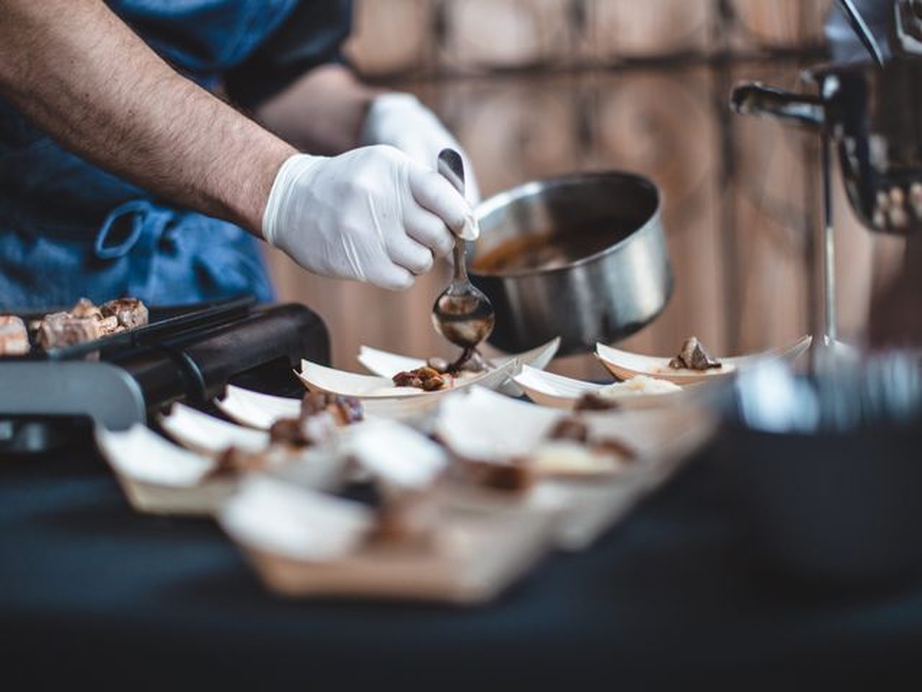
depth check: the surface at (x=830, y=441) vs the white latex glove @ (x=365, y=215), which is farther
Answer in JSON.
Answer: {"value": "white latex glove @ (x=365, y=215)"}
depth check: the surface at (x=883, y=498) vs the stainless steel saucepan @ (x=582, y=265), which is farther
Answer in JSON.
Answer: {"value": "stainless steel saucepan @ (x=582, y=265)"}
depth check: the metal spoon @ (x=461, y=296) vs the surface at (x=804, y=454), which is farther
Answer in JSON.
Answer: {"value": "metal spoon @ (x=461, y=296)"}
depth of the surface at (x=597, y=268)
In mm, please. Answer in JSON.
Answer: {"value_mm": 1079}
